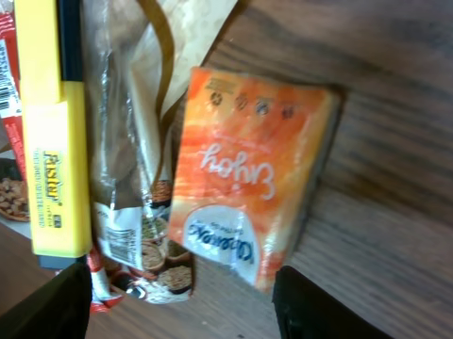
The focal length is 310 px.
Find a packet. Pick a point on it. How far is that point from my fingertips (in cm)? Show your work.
Where the fingertips would meet: pixel (184, 280), depth ~ 9.5 cm
Packet: pixel (258, 121), depth ~ 10.2 cm
Forward = object depth - fingertip depth = 10.2 - 9.5 = 0.7 cm
Right of the fingertips ~ 2.5 cm
Down from the fingertips ~ -5.0 cm
Straight-line distance = sqrt(forward**2 + right**2 + down**2) = sqrt(0.7**2 + 2.5**2 + (-5.0)**2) = 5.6 cm
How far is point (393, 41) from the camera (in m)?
0.10
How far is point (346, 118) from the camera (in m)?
0.11
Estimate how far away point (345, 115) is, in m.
0.11
